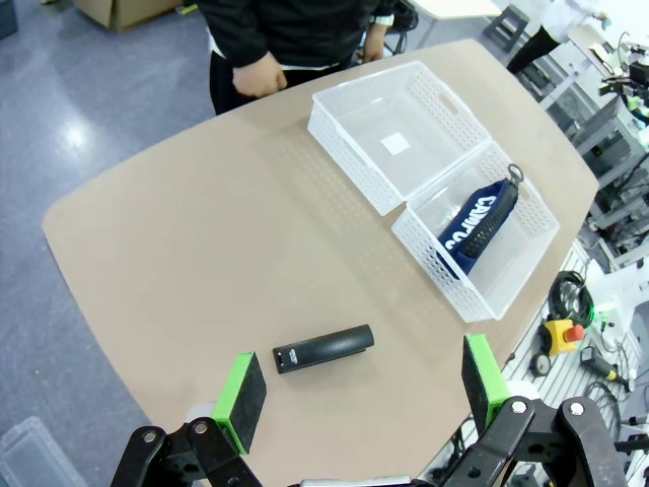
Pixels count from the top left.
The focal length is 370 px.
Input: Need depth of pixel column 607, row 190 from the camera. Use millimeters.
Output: ~2116 millimeters
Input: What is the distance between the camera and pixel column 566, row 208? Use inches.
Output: ~30.0 inches
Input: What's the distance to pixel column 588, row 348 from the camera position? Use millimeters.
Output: ~758 millimeters
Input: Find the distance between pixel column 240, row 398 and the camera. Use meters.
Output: ~0.112 meters
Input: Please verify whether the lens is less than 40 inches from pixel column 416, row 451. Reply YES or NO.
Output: YES
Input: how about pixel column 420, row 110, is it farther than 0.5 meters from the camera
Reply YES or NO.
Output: YES
